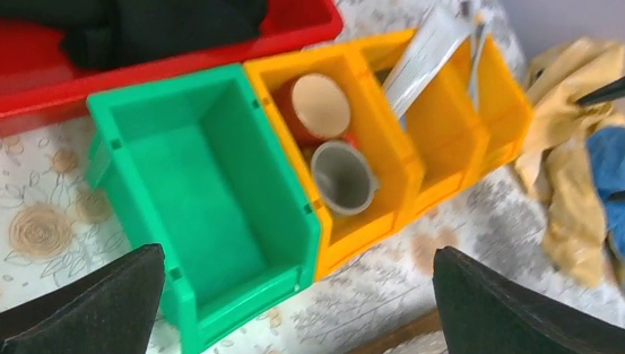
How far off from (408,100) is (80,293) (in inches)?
17.29

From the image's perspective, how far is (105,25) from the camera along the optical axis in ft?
1.199

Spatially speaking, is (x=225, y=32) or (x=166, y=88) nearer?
(x=166, y=88)

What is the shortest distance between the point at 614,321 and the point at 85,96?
716mm

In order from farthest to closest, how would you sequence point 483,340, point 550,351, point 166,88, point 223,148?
point 223,148 > point 166,88 > point 483,340 > point 550,351

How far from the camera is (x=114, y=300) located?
0.361 feet

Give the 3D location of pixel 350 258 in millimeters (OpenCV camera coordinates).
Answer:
(33, 72, 427)

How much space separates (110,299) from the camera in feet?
0.352

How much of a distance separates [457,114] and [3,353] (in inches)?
19.57

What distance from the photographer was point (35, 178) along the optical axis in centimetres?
34.1

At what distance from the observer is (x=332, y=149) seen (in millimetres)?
430

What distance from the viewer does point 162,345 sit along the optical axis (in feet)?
1.138

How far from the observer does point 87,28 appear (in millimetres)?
362

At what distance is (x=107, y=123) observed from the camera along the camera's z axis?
30.0 cm

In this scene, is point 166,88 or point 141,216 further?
point 166,88

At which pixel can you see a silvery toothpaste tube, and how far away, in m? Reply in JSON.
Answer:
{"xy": [424, 58], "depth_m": 0.502}

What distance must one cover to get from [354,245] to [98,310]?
13.23 inches

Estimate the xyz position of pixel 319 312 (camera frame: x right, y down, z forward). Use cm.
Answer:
(0.6, 12.0, 42.6)
